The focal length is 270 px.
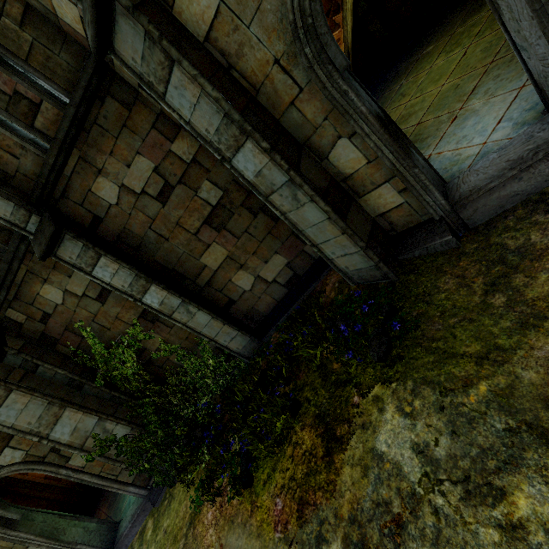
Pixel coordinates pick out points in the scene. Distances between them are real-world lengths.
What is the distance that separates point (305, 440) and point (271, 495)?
1.02 m

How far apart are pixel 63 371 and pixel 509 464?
8784 millimetres

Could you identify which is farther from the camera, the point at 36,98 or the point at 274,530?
the point at 36,98

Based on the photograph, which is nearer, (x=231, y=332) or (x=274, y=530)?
(x=274, y=530)

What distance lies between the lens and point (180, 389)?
25.6ft

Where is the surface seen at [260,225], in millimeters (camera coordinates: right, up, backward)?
(-319, 1110, -6180)

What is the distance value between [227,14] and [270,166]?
1729mm

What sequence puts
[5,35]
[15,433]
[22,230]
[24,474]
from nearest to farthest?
[5,35] < [22,230] < [15,433] < [24,474]

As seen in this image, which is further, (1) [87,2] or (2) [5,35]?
(2) [5,35]

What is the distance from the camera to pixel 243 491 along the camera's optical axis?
16.0 feet

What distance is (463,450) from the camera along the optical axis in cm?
273

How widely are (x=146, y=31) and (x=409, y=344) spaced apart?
5064 mm

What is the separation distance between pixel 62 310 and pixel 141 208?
3493mm

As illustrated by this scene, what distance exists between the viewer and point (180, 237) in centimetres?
621

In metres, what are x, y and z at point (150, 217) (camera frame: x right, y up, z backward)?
(-2.71, 1.25, -5.99)

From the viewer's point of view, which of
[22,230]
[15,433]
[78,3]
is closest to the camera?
[78,3]

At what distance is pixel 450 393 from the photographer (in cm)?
310

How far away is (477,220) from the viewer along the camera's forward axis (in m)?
4.23

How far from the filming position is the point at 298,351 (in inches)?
209

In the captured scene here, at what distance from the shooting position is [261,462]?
489 cm

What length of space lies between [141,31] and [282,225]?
3874mm

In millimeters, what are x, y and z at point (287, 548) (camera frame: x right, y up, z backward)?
(177, -3649, -3654)

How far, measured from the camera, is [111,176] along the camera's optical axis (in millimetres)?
5602
